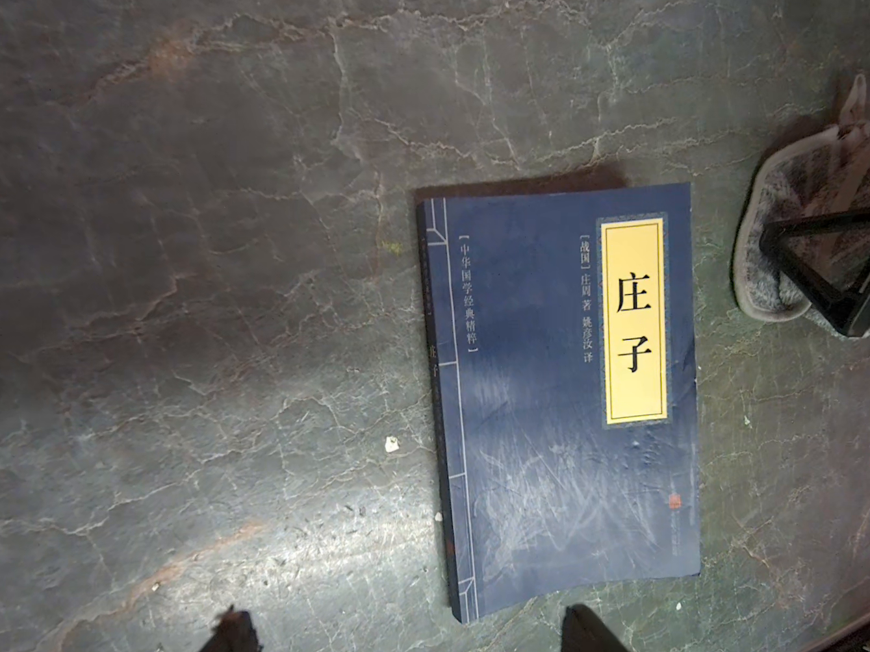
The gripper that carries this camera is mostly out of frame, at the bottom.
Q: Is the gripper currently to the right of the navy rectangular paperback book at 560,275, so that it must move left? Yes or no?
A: no
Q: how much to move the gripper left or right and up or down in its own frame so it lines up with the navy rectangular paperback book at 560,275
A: 7.2 centimetres to the right and 3.6 centimetres up
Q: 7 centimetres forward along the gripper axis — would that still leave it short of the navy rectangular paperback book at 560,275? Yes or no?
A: yes
